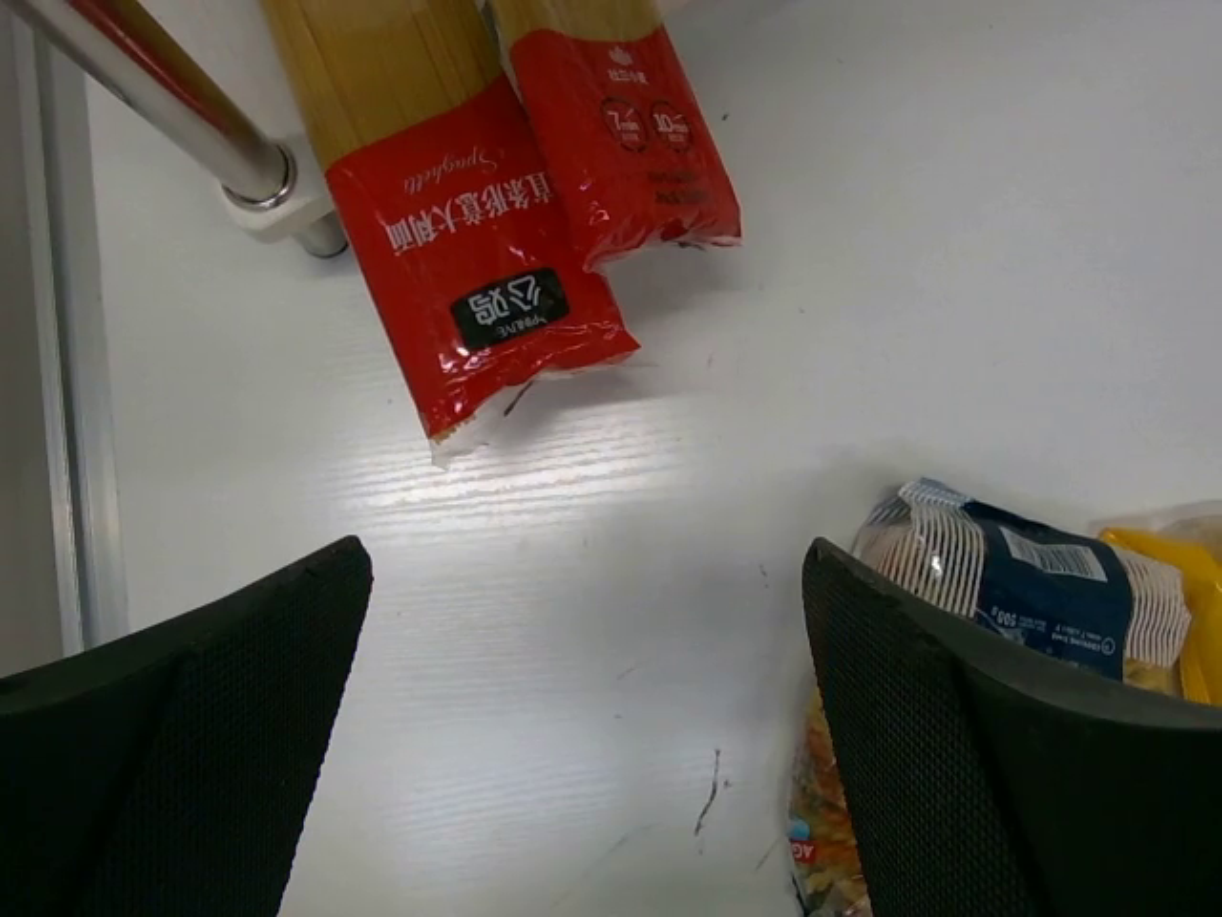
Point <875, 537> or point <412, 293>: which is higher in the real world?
point <412, 293>
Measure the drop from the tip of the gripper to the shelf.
21 cm
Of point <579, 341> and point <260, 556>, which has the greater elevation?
point <579, 341>
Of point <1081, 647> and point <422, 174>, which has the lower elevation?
point <1081, 647>
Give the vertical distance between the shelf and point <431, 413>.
9 cm
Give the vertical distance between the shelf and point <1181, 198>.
0 cm
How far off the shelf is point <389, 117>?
10 cm
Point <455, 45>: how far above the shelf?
9 cm
